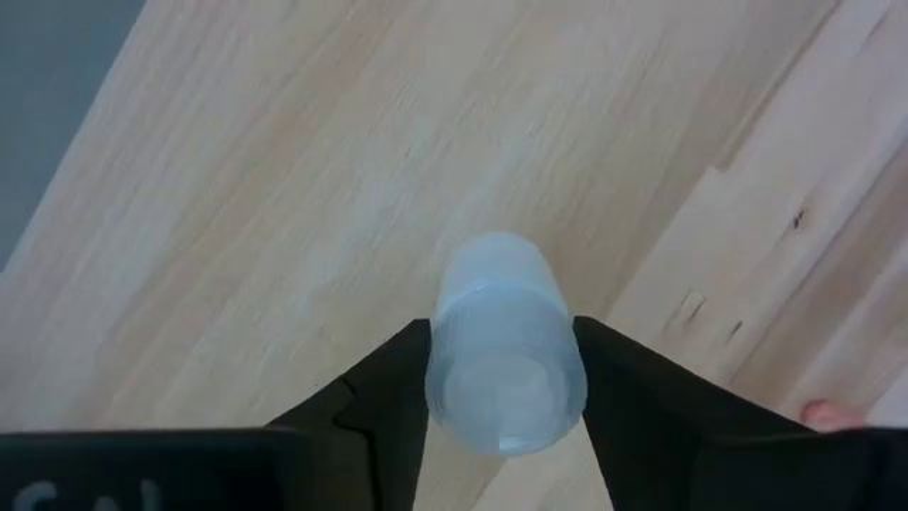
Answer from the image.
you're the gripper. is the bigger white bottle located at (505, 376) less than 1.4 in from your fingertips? yep
